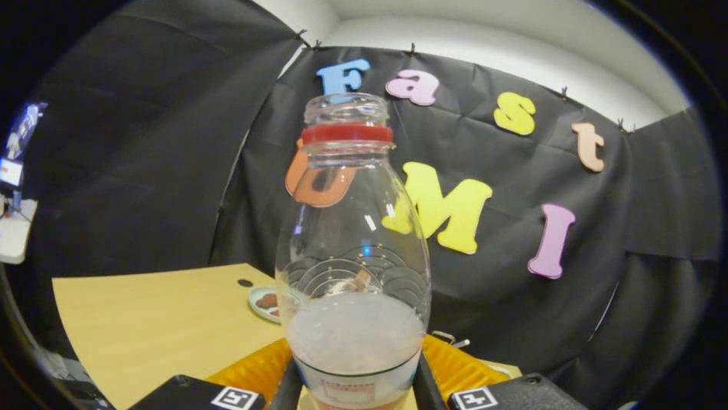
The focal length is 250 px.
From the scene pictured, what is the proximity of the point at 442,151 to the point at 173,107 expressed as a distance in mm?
1169

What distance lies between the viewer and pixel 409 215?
9.2 cm

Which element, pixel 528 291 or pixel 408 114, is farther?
pixel 408 114

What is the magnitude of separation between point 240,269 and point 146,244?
504 mm

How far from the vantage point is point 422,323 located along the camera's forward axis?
0.295 feet

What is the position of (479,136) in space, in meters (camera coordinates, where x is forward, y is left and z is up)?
(0.915, -0.468, 0.332)

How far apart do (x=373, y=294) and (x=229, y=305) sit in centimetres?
61.6

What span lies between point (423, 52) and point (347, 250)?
1.47 metres

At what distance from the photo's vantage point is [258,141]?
3.688ft

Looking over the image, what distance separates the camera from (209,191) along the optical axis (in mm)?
1019

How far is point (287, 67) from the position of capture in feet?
4.02

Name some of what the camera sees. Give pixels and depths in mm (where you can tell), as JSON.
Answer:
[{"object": "bottle", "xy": [353, 271], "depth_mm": 81}, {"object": "orange ribbed coaster", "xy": [254, 370], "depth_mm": 81}, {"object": "table", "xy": [166, 325], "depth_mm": 339}, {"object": "red ring", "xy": [347, 133]}, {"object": "small plate", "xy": [264, 304], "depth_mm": 583}]

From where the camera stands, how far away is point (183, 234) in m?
0.92

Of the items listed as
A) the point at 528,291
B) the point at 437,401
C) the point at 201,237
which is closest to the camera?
the point at 437,401

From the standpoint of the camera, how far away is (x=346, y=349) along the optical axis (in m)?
0.08

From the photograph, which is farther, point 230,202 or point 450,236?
point 230,202

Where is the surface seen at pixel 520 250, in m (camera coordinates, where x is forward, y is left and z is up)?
(0.745, -0.550, -0.164)

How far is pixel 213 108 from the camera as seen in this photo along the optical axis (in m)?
0.95
